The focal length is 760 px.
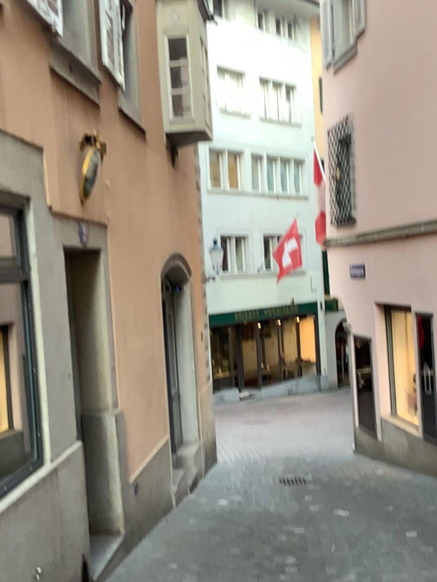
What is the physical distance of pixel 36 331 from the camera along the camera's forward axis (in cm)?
473

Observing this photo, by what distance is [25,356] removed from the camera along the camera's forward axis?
461cm

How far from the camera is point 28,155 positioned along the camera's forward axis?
4.68 m

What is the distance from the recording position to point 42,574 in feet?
14.4

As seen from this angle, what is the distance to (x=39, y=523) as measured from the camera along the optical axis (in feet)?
14.4

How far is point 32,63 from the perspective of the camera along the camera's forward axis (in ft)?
15.7
